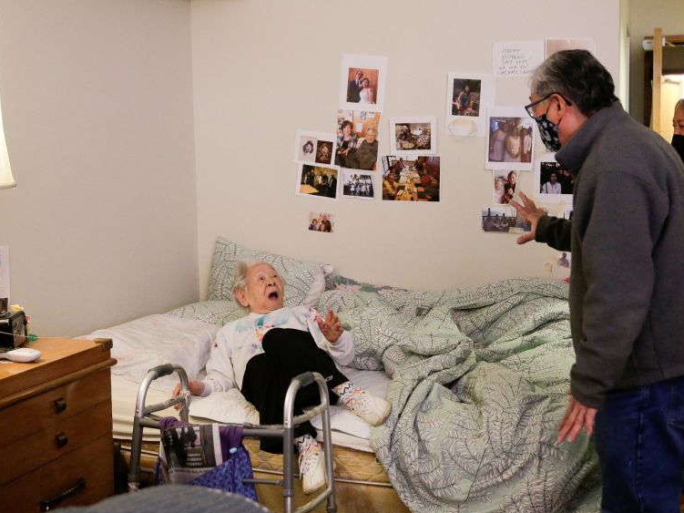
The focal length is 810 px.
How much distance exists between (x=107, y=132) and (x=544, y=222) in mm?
1907

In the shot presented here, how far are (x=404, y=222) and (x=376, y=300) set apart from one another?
478 mm

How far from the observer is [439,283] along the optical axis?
367cm

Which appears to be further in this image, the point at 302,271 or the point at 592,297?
the point at 302,271

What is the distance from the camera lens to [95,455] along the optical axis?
2.17 meters

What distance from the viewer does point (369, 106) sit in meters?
3.67

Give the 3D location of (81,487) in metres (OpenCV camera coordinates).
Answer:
(-0.67, 0.60, 2.11)

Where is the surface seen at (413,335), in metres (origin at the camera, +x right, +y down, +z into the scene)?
(0.25, 0.28, 2.82)

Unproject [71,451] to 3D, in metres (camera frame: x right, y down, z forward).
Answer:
(-0.69, 0.50, 2.08)

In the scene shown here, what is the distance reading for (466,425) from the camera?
231 centimetres

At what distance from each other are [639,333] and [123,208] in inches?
92.1

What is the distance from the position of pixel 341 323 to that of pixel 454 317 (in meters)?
0.49

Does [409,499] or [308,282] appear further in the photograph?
[308,282]

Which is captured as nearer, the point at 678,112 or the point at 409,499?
the point at 409,499

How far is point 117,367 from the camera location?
2.82 meters

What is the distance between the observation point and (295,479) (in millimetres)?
2350

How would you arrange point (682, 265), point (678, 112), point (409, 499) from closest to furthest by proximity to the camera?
point (682, 265) → point (409, 499) → point (678, 112)

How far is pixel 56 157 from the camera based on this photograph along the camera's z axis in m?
3.03

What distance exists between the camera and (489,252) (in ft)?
11.8

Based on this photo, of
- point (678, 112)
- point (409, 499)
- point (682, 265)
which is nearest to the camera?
point (682, 265)

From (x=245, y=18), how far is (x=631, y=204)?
261 centimetres

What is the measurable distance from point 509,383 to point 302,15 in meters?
2.08

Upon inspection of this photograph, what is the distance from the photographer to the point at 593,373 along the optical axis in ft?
5.41
